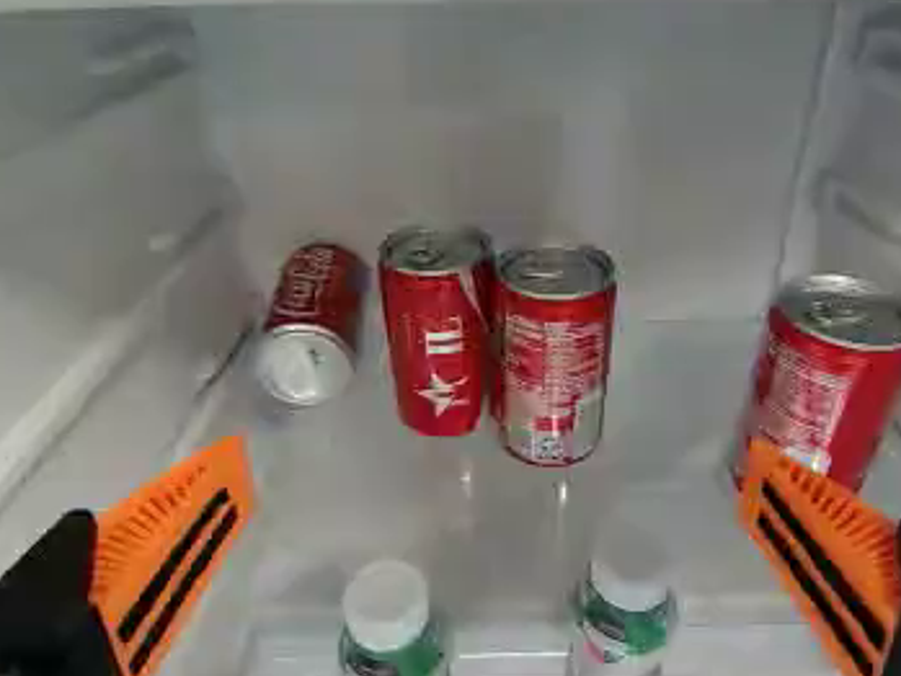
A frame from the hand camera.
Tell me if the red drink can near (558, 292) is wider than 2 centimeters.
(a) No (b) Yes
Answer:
(b) Yes
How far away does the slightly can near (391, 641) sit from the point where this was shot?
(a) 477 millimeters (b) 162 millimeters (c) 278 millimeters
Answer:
(c) 278 millimeters
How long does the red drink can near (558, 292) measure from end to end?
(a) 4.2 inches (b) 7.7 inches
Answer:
(a) 4.2 inches
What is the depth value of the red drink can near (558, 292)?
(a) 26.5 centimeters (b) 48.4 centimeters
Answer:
(a) 26.5 centimeters
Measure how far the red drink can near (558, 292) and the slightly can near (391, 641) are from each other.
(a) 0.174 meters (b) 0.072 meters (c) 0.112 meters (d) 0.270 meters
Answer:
(a) 0.174 meters
